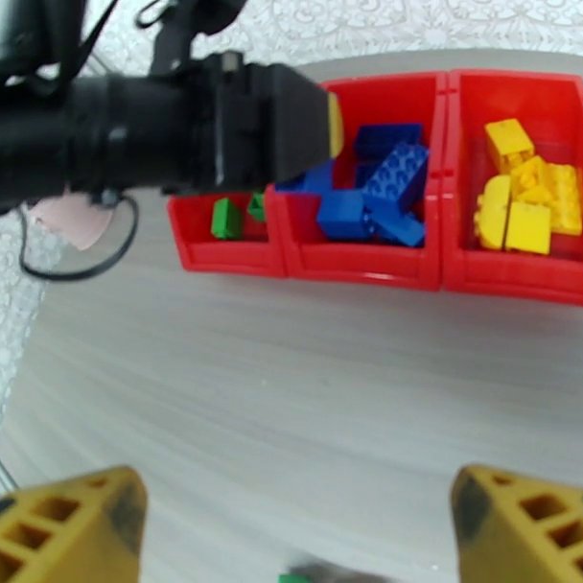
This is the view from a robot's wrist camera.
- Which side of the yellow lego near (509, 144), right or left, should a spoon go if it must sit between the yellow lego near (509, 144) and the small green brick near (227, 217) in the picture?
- Left.
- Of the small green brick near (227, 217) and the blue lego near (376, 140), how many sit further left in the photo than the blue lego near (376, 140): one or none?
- One.
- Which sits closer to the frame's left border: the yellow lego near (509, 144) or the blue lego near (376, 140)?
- The blue lego.
